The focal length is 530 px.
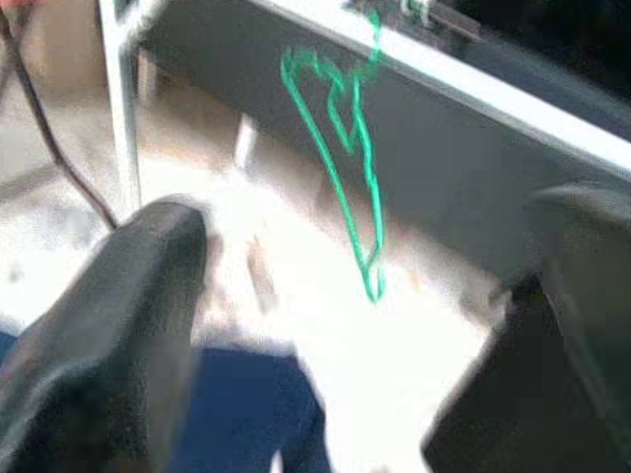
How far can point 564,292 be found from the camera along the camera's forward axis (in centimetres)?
9.0

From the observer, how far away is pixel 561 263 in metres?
0.091

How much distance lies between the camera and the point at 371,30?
49.4 centimetres

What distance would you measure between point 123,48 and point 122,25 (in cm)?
4.8

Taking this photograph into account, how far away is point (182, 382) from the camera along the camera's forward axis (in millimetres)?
83

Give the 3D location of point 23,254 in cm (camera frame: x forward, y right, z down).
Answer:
(109.3, -61.6, 3.8)

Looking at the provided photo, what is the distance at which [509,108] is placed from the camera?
488 mm

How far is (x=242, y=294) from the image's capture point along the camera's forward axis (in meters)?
1.199

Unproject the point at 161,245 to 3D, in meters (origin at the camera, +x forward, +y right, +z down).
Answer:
(0.073, -0.022, 0.001)

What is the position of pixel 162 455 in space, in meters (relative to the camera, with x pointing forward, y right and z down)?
(0.074, -0.022, 0.031)

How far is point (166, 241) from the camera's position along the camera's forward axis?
7.4 cm

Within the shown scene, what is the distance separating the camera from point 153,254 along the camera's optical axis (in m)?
0.071

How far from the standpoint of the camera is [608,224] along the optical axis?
0.077m

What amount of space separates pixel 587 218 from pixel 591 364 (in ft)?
0.078
